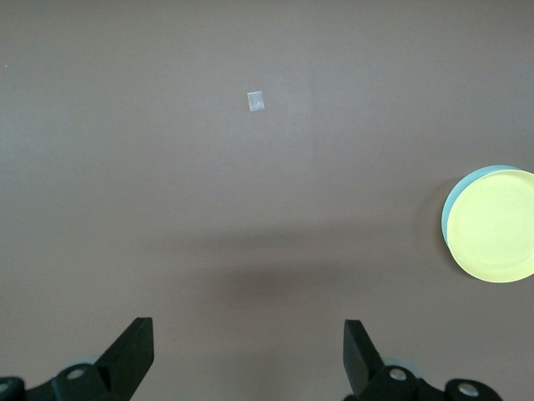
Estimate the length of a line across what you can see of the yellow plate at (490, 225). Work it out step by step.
Real size ≈ 18.3 cm
Opposite edges: (490, 174), (490, 281)
Apparent size = 281 - 174 = 107 px
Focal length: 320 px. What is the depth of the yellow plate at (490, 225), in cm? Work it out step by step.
Depth = focal length · real size / apparent size = 320 · 18.3 / 107 = 54.7 cm
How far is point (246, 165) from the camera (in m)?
0.542
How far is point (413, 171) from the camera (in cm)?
53.7
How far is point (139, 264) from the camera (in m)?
0.575
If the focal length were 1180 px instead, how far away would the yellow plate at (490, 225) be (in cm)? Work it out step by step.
Depth = focal length · real size / apparent size = 1180 · 18.3 / 107 = 201.8 cm
